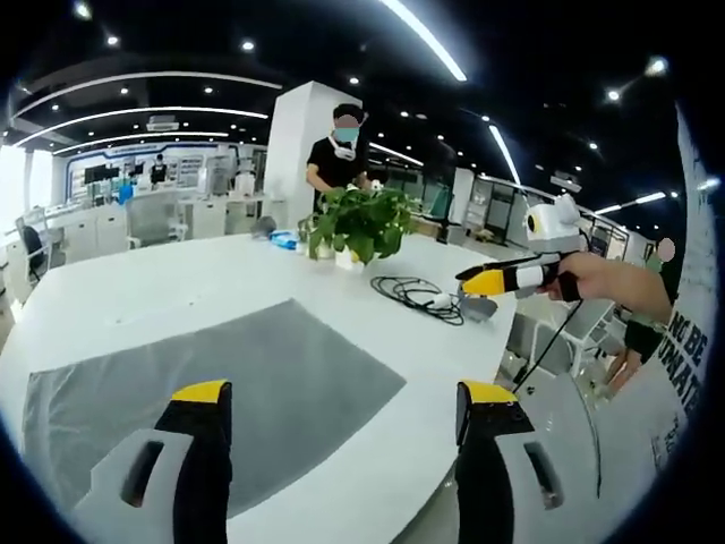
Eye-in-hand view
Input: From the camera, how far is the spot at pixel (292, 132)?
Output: About 310.6 cm.
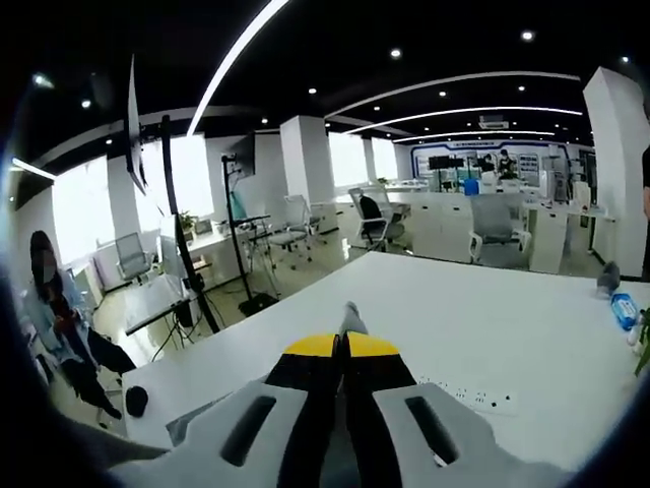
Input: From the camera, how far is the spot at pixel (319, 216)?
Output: About 402.9 cm.
